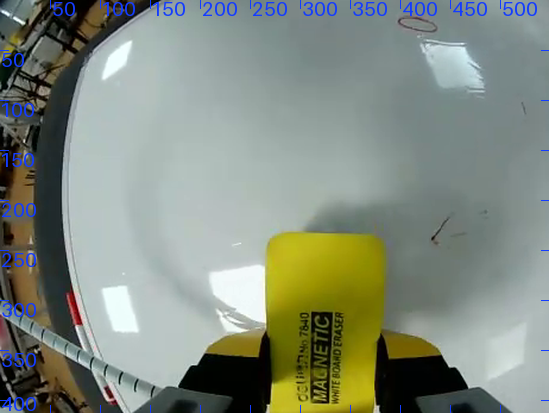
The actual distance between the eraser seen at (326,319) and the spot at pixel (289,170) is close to 0.090 metres.
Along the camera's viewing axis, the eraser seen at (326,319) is 0.083 metres out.
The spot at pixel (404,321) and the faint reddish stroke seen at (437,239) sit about 0.054 metres from each other.
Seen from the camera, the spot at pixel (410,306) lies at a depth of 0.123 metres.
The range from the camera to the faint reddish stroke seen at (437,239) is 0.122 metres.
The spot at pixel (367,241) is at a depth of 0.088 metres.
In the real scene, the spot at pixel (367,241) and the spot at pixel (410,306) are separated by 0.073 metres, point to point.
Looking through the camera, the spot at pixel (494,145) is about 0.115 metres away.
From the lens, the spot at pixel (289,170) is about 0.148 metres away.
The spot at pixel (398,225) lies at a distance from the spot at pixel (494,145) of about 0.092 metres.
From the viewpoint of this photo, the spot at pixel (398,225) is 0.129 metres away.
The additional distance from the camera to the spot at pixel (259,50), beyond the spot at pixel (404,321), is 0.039 metres.
